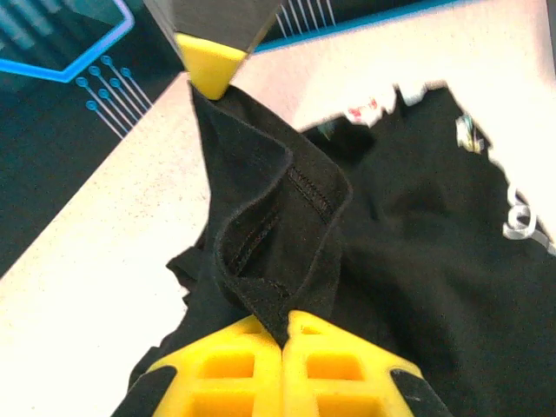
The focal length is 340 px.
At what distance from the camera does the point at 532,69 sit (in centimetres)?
35.7

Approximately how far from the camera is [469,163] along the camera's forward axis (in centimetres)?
22.1

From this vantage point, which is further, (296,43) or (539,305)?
(296,43)

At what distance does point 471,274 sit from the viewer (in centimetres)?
16.5

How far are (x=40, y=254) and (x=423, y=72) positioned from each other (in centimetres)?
61.9

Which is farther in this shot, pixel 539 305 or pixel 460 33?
pixel 460 33

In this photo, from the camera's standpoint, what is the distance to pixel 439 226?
0.199m

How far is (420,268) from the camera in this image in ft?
0.549

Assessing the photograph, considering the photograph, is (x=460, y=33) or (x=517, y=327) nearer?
(x=517, y=327)

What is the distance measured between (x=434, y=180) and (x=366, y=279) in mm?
85

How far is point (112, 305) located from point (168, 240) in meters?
0.096

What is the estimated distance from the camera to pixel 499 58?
389mm

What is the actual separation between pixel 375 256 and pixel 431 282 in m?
0.030

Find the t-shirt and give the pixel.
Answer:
(287, 218)

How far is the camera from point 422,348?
0.518 feet

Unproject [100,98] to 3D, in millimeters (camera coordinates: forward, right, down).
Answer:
(653, -346, -213)

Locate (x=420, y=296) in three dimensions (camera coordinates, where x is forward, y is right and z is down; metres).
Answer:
(0.161, 0.069, 0.042)

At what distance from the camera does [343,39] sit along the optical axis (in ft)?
1.925
